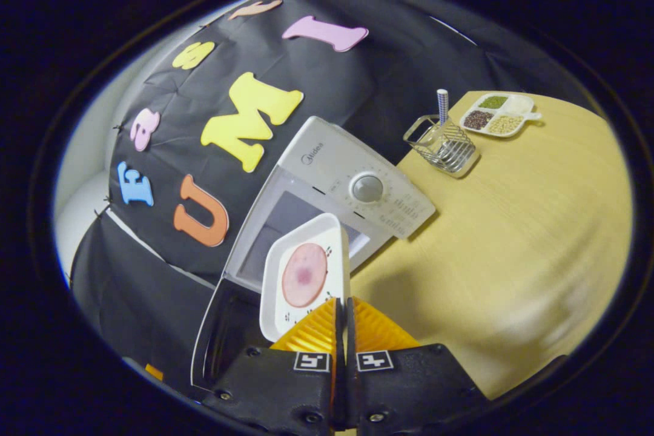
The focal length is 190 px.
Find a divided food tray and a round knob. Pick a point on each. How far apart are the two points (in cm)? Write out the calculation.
Divided food tray: at (479, 120), depth: about 24.2 cm
Round knob: at (369, 188), depth: about 23.5 cm
Offset across the image: about 29.3 cm
Depth offset = 24.2 - 23.5 = 0.7 cm
Straight-line distance = sqrt(offset across the image^2 + depth offset^2) = sqrt(29.3^2 + 0.7^2) = 29.3 cm
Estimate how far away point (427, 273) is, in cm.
23.5
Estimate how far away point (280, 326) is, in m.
0.188
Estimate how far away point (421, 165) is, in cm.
38.6
